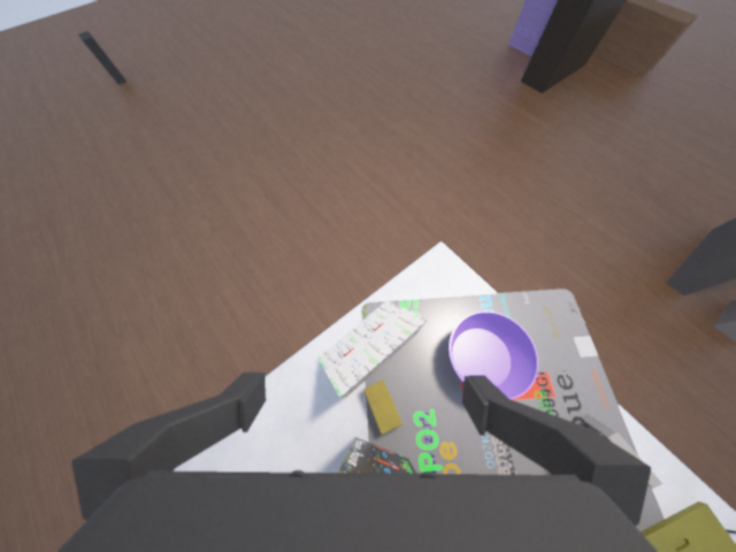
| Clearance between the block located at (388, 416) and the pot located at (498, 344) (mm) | 91 |
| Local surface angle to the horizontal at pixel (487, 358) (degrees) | 0 |
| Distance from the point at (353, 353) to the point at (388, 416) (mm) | 92 |
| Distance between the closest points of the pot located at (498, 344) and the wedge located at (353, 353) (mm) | 40 |
